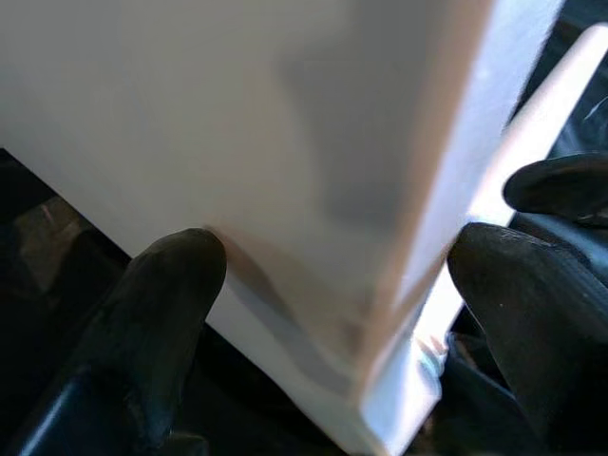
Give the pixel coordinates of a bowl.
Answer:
I'd need a view that shows the bowl, and this one doesn't.
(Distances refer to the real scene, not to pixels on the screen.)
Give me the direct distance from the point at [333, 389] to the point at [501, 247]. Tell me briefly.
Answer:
2.7 inches or so.
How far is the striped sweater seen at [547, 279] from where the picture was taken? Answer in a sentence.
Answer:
I don't see a striped sweater.
